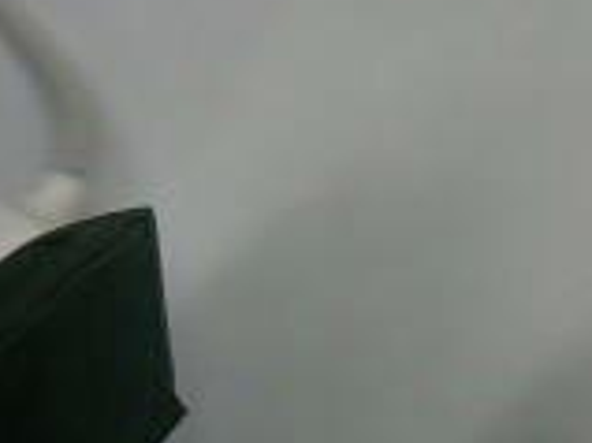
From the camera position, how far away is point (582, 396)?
0.172m

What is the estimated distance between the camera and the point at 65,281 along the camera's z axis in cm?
7.9

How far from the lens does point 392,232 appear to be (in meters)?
0.198

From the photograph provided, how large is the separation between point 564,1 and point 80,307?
0.190 meters

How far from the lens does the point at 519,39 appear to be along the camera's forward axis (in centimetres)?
22.2

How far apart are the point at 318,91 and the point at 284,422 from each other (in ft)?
0.292

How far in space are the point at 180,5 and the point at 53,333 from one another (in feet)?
0.591

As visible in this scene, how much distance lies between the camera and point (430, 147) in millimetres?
208

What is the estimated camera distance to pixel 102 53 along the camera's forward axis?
0.776ft

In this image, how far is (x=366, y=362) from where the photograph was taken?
7.23 inches

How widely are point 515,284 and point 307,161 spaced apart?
0.062m

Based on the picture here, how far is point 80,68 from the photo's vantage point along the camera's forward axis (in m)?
0.234

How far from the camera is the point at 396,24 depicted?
230mm

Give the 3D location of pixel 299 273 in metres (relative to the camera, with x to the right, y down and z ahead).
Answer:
(0.002, 0.012, 0.197)

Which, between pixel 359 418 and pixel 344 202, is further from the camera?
pixel 344 202

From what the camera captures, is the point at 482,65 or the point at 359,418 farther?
the point at 482,65

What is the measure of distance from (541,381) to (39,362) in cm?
12.8

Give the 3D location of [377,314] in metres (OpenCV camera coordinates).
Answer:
(0.019, 0.022, 0.189)

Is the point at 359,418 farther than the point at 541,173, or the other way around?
the point at 541,173

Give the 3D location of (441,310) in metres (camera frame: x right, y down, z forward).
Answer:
(0.034, 0.021, 0.187)
